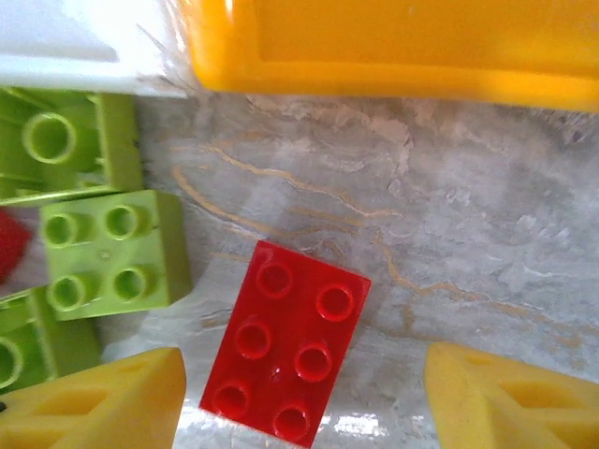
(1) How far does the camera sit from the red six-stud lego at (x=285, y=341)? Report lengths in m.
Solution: 0.096 m
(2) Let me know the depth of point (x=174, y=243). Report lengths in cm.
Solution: 10.5 cm
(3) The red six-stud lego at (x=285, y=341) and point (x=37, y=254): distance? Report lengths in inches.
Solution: 3.3 in
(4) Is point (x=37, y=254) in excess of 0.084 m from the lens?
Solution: yes
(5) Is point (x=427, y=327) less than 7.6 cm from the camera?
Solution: no
